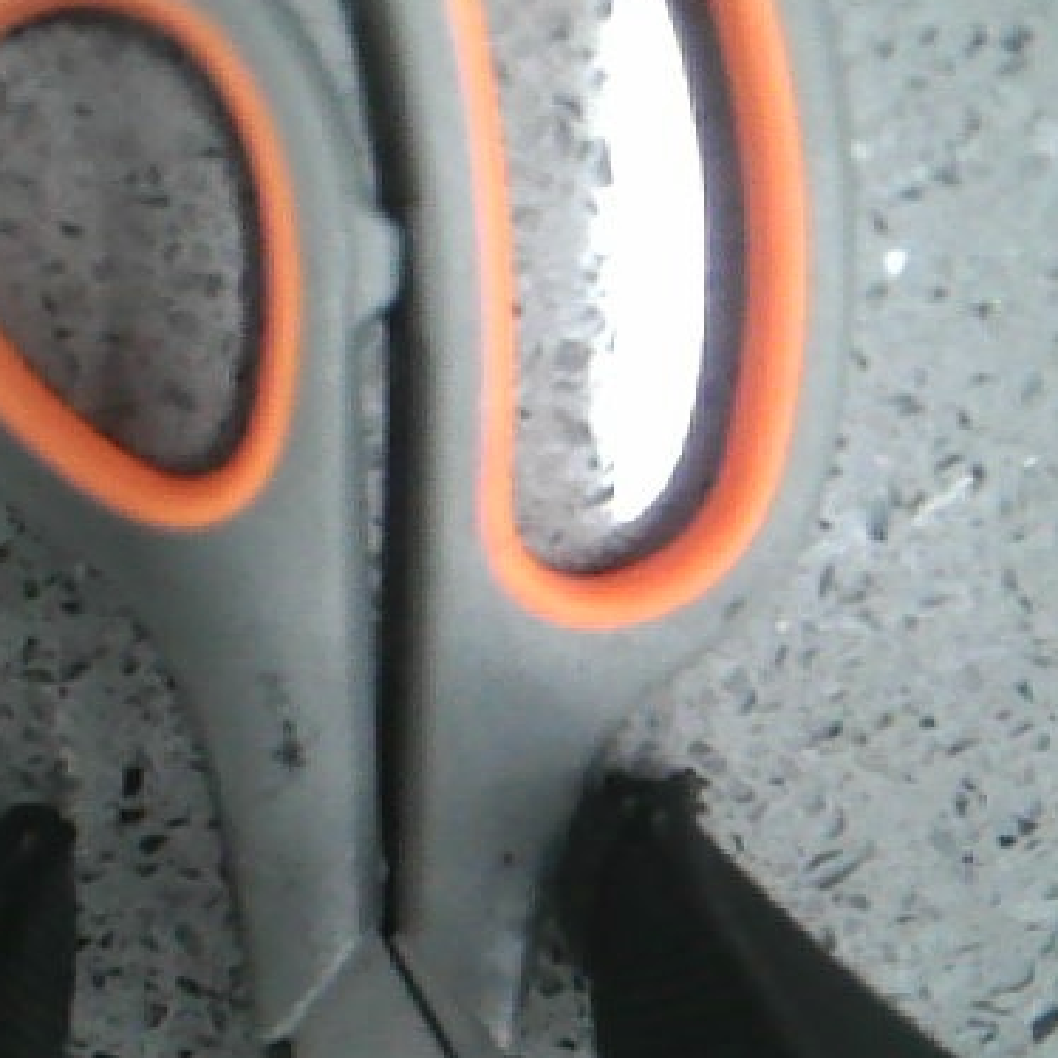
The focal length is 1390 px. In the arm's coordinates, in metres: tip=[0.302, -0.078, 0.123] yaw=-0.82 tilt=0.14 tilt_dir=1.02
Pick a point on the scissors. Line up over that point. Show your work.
Scissors: at (312, 570)
Going straight down, the gripper lands at: (342, 904)
Error right in the image ≈ -0.003 m
Error up in the image ≈ 0.029 m
Image right, in the arm's axes = (cos(yaw), sin(yaw)) = (cos(-0.82), sin(-0.82)) = (0.682, -0.731)
Image up, in the arm's axes = (-sin(yaw), cos(yaw)) = (0.731, 0.682)
Move = error right · image right + error up · image up = -0.003 · (0.682, -0.731) + 0.029 · (0.731, 0.682) = (0.019, 0.022) m
Target = tip + move = (0.302, -0.078) + (0.019, 0.022) = (0.321, -0.056) m
Length of the move = √(0.019² + 0.022²) = 0.029 m
Already lined up (within 0.02 m)? 0.029 ≥ 0.02, so no
